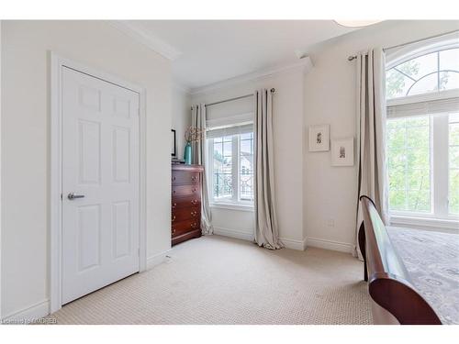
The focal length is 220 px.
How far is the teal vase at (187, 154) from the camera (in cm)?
372.1
